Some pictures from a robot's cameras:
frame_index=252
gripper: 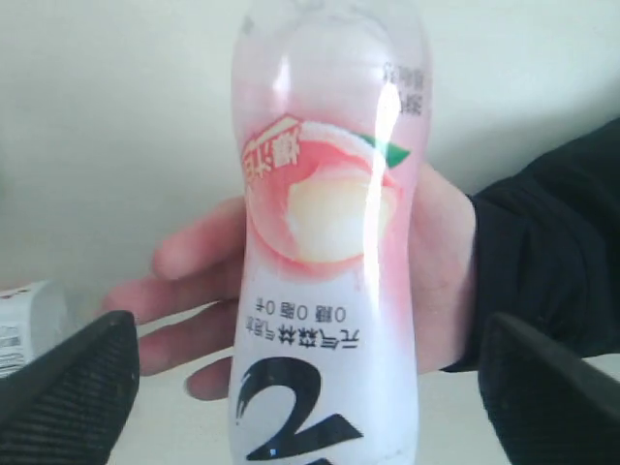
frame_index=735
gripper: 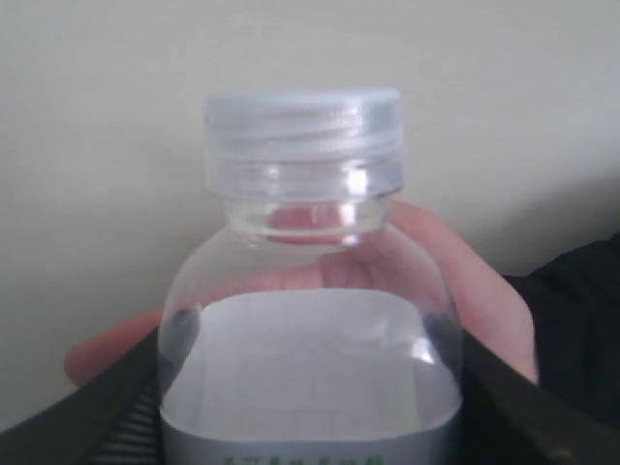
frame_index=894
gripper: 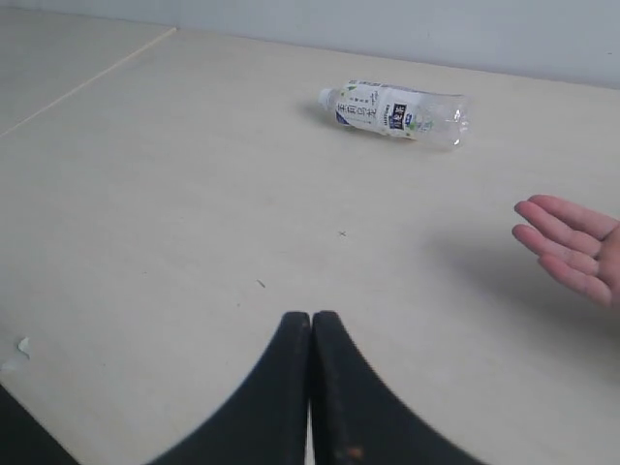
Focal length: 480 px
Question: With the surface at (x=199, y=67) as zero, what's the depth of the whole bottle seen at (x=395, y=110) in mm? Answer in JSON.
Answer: {"estimate_mm": -300}

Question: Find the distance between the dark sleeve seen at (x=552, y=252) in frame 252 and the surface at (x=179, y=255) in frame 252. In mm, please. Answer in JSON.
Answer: {"estimate_mm": 144}

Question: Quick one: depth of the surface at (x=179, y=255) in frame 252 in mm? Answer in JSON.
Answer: {"estimate_mm": 160}

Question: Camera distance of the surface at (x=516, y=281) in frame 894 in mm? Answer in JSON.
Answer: {"estimate_mm": 447}

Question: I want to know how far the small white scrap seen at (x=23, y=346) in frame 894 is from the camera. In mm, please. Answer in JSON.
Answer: {"estimate_mm": 502}

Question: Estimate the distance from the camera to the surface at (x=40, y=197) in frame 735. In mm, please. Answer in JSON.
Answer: {"estimate_mm": 226}

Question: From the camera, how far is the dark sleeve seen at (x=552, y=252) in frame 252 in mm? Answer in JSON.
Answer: {"estimate_mm": 191}

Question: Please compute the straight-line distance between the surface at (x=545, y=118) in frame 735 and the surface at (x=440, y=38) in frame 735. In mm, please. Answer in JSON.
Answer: {"estimate_mm": 72}

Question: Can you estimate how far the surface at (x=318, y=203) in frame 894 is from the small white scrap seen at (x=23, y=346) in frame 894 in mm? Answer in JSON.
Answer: {"estimate_mm": 351}

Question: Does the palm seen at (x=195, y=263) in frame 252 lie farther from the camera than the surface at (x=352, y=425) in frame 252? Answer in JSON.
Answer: {"estimate": true}

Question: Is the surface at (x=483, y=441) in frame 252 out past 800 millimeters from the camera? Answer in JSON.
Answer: {"estimate": false}

